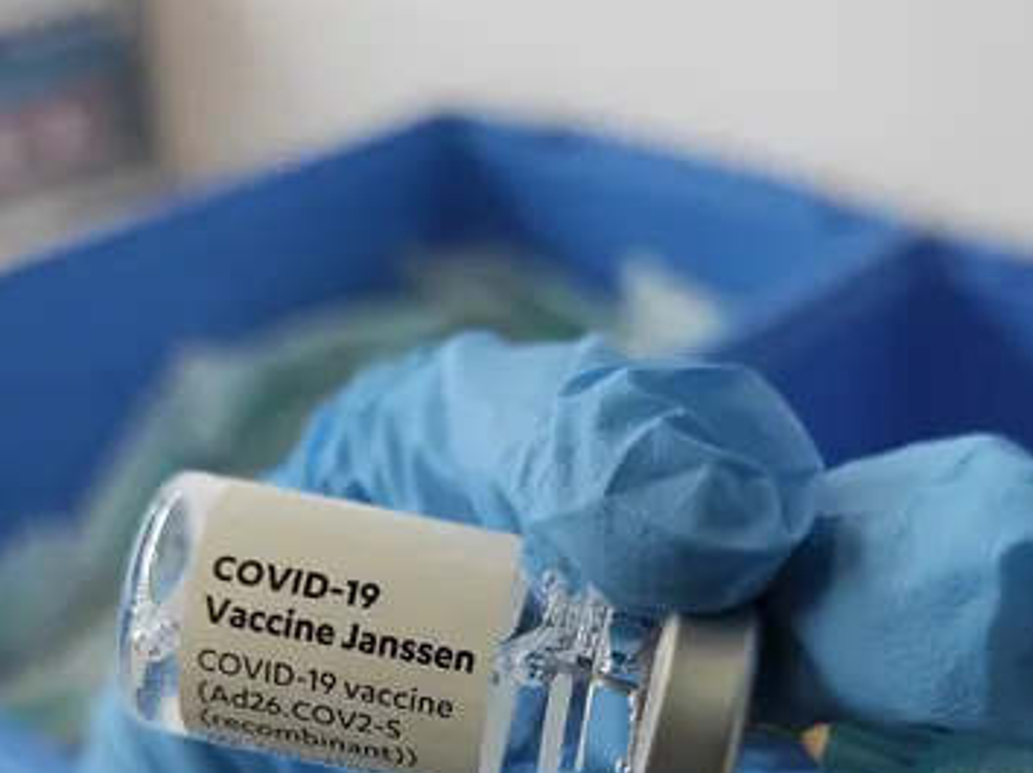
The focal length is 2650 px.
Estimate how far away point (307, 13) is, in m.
0.368
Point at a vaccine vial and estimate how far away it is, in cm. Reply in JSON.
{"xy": [418, 649], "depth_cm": 18.0}
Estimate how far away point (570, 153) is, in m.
0.350
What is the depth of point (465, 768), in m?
0.183
